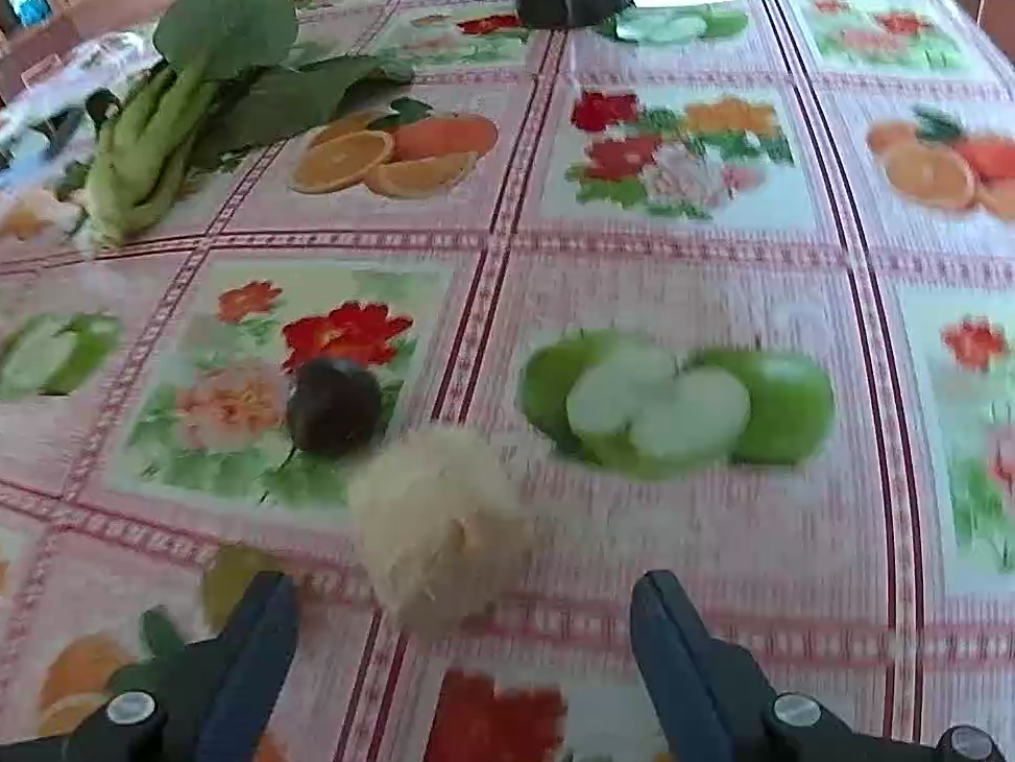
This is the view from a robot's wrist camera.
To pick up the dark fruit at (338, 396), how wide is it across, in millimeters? ~25 mm
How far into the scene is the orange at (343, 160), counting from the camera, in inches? ~10.1 in
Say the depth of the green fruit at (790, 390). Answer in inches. ~6.2 in
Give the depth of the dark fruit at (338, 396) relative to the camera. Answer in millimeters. ~161 mm
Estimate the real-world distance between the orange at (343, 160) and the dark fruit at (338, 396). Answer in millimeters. ~144 mm
